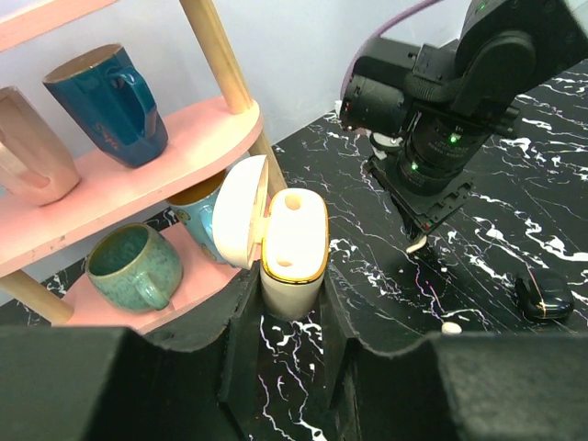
Q: Check if the spot at (163, 140) is closer to camera than the charging case located at (294, 244).
A: No.
Q: Report the point-to-point distance between the pink shelf located at (138, 184) and the charging case located at (294, 244). A rough figure will do. Don't use digits.
A: Three hundred eight millimetres.
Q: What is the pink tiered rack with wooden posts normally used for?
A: It is normally used for storing or displaying items on several levels.
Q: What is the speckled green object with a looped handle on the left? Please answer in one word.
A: Mug
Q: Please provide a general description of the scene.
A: A gripper in the foreground holds a small, open white case with a yellowish rim above a black surface with white marbled veining. On the left, a pink rack with wooden posts holds several mugs, while another black robotic arm reaches down towards the surface on the right. A small, glossy black case rests near the right edge.
Q: What is the depth value of the spot at (352, 25)? A rough figure will do. Don't use digits.
A: Six hundred ninety-three millimetres.
